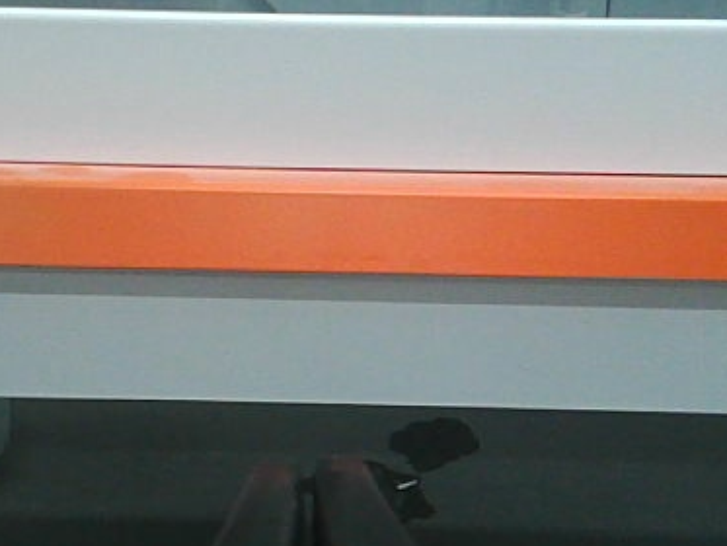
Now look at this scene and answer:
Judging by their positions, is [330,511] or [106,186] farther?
[106,186]

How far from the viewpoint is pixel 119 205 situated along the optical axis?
219mm

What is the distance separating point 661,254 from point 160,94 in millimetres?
124

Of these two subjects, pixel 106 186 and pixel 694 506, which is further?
pixel 694 506

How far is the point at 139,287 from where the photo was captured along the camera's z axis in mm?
231

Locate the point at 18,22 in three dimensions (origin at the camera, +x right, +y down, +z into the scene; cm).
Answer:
(-8.1, -5.9, 22.3)

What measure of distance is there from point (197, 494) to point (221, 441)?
4.9 centimetres

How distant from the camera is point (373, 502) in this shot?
0.344 ft

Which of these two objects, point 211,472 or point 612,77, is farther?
point 211,472

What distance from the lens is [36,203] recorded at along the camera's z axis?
8.62 inches

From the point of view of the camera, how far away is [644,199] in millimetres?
222

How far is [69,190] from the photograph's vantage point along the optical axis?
0.22 metres

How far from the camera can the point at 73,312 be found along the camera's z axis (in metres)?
0.23

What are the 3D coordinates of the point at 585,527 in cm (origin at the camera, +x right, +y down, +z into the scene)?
(8.8, 10.2, 39.1)

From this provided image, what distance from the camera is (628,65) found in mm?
232

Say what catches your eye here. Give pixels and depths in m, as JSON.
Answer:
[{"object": "white rail", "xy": [301, 346], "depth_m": 0.239}, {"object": "dark table", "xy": [612, 529], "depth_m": 0.391}]

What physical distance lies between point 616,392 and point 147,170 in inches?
5.08

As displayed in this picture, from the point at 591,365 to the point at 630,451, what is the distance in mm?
233
